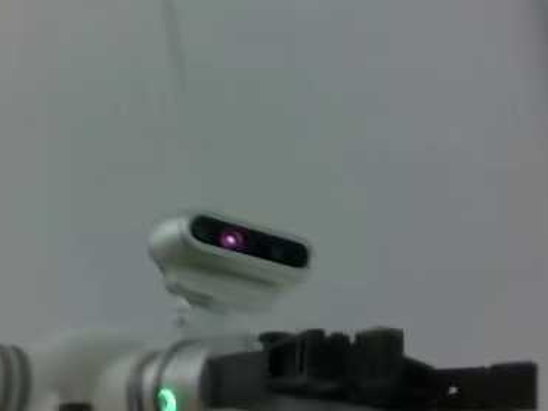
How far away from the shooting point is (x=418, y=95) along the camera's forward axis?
35.69 inches

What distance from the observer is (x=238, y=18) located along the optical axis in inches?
34.59

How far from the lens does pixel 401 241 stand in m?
0.887

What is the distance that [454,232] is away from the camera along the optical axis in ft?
2.950

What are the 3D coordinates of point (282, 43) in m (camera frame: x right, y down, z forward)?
(0.009, -0.159, 0.885)

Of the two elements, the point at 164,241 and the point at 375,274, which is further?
the point at 375,274

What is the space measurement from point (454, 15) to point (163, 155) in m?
0.327

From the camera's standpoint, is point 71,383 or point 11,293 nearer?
point 71,383

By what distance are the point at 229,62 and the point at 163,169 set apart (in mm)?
124

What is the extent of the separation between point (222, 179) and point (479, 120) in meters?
0.267

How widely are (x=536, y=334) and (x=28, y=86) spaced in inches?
21.64

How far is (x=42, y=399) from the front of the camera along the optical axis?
54.8cm

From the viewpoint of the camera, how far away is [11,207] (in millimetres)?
819

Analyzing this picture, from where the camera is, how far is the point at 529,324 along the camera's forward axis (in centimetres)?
90.5

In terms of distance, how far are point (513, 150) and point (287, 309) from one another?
0.281 metres

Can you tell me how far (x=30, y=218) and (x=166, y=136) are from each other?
0.150 metres

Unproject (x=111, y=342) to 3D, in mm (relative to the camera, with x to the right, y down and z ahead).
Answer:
(-103, 87, 563)

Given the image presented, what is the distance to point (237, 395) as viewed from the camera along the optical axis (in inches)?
18.87

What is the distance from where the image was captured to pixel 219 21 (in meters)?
0.875

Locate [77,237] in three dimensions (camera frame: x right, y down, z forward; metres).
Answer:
(-0.184, 0.030, 0.826)

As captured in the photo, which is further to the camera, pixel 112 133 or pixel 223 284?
pixel 112 133
